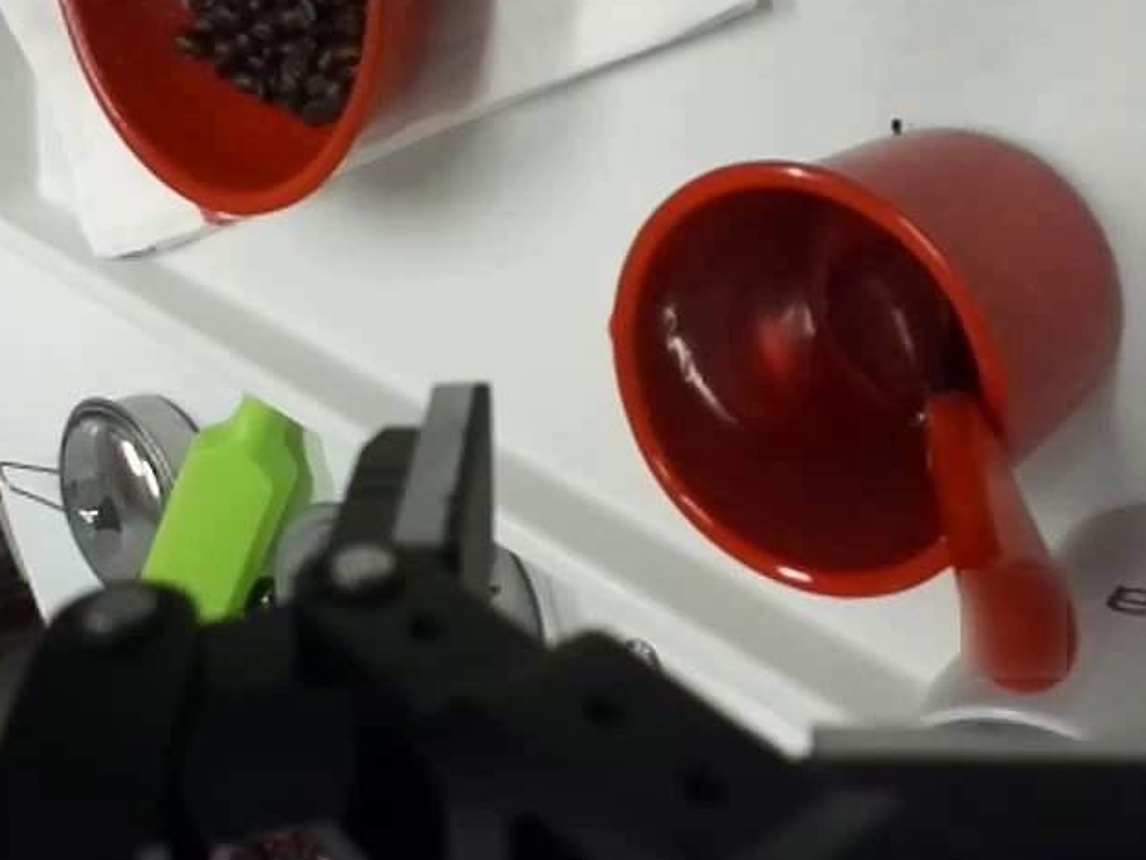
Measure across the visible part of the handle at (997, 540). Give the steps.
Real size ≈ 1.2 cm
Opposite edges: (949, 550), (1037, 533)
Apparent size = √((1037 − 949)² + (550 − 533)²) = 90 px
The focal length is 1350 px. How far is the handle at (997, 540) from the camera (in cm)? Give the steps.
Distance = focal length × real size / apparent size = 1350 × 1.2 / 90 = 18.0 cm
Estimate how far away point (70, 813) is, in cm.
8.9
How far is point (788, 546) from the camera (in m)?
0.283
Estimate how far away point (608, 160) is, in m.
0.389
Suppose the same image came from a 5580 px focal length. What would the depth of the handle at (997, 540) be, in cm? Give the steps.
Distance = focal length × real size / apparent size = 5580 × 1.2 / 90 = 74.4 cm
